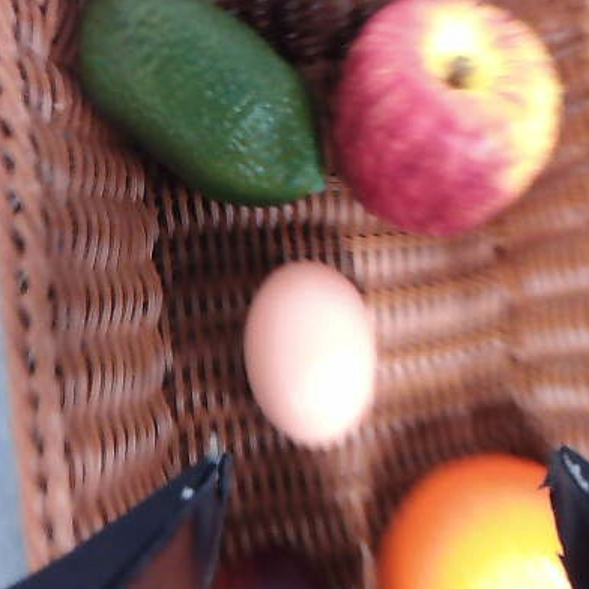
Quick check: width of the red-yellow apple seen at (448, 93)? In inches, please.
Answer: Approximately 2.7 in.
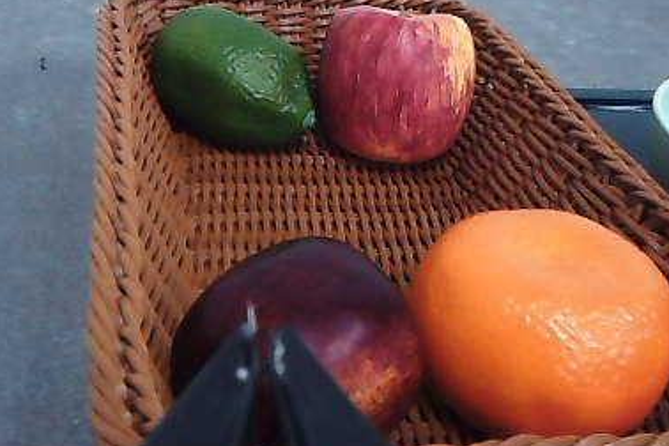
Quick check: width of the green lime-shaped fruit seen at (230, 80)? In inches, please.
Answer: Approximately 2.2 in.
